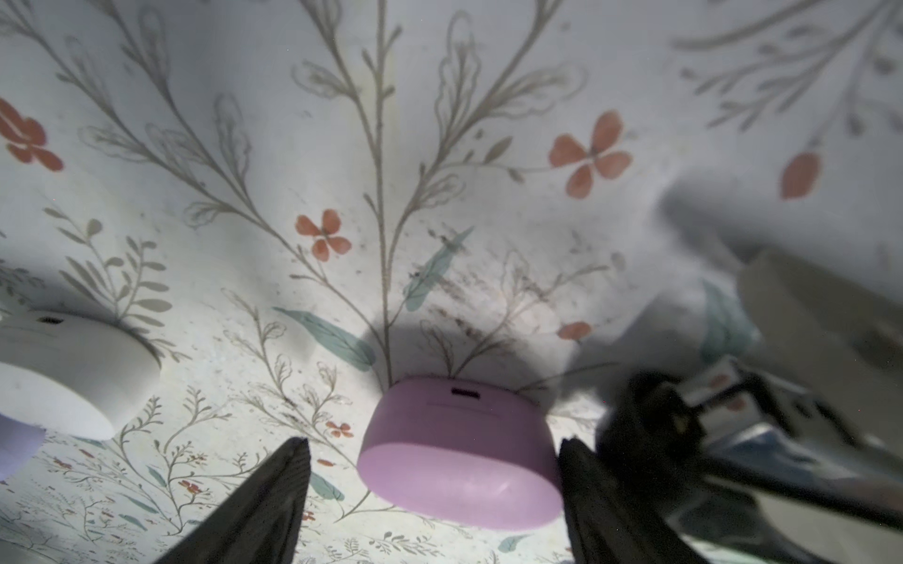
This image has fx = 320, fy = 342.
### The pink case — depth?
around 3.3 inches

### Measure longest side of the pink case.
around 2.1 inches

